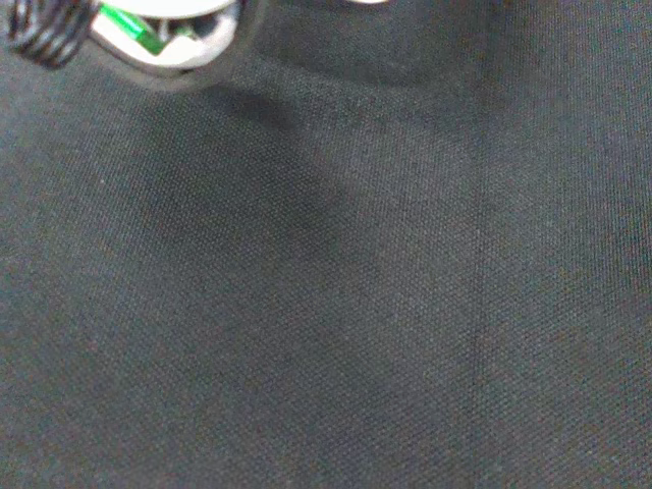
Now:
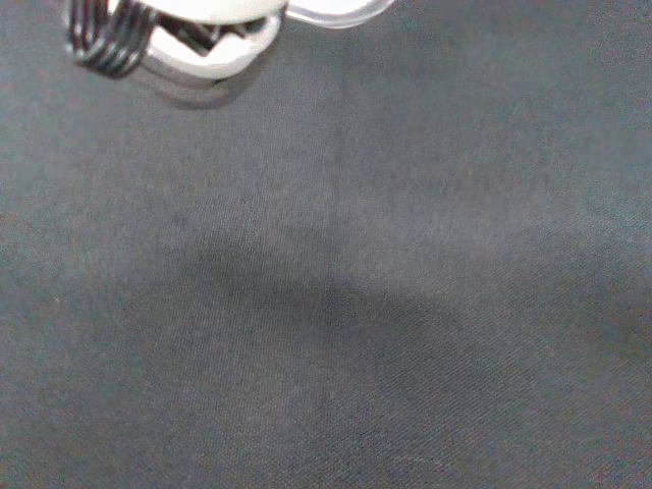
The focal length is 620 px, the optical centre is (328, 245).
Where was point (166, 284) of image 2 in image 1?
[250, 177]
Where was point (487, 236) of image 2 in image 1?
out of view
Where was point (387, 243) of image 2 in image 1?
[556, 149]
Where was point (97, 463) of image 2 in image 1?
[153, 418]
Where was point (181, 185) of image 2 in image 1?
[271, 41]
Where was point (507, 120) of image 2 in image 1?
out of view
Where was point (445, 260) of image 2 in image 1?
[638, 179]
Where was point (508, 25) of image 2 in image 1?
out of view
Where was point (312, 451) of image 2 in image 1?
[451, 432]
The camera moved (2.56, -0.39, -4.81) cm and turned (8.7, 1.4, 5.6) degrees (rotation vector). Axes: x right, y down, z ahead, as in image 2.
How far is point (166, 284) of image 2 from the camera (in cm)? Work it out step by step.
Match in image 1: (250, 177)
Lens distortion: small
With the camera's turn undone = (250, 177) rotated by (-8.7, -1.4, -5.6) degrees = (233, 280)
Parallax in x = 233 − 166 = 67 px
Pixels from centre = 233 − 328 = -95 px
Depth = (focal length × move right − pixels from centre × move ahead) ÷ parallax = (620 × 2.56 − (-95) × (-4.81)) ÷ 67 = (1587.2 − 456.95) ÷ 67 = 1130.25 ÷ 67 = 16.9 cm
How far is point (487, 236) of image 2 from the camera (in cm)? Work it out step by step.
Match in image 1: out of view, so can't triangulate
Estimated depth ≈ 18.3 cm
